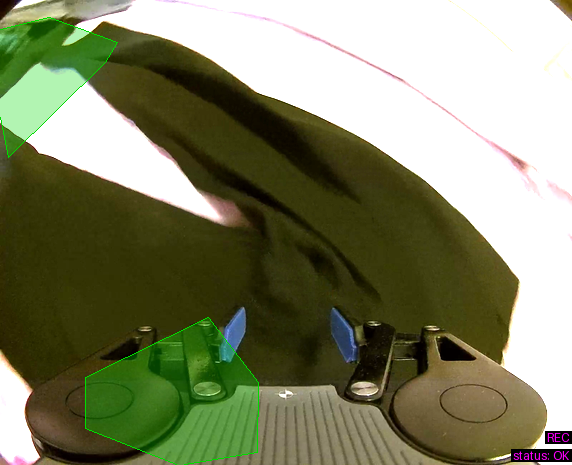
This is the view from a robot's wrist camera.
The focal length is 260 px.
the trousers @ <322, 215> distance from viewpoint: 0.270 m
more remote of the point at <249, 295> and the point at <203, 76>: The point at <203, 76>
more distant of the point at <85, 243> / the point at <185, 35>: The point at <185, 35>
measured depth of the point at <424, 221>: 0.302 m
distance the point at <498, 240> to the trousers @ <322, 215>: 0.355 m
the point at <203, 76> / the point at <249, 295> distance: 0.306 m
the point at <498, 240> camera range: 0.357 m
